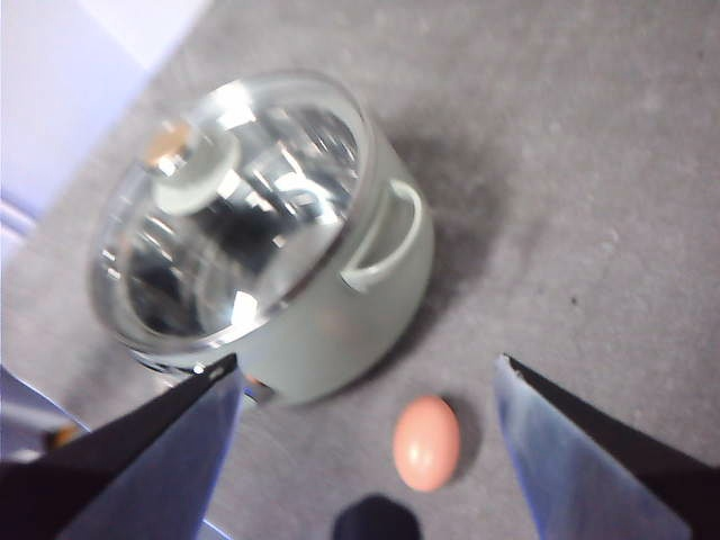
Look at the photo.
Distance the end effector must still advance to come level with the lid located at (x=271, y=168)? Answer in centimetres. 33.2 centimetres
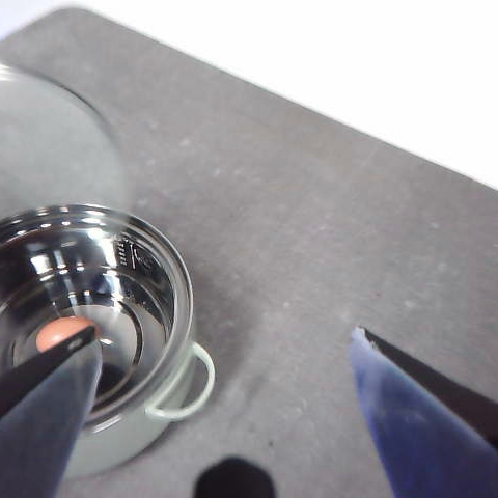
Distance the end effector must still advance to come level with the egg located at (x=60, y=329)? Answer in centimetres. 33.0 centimetres
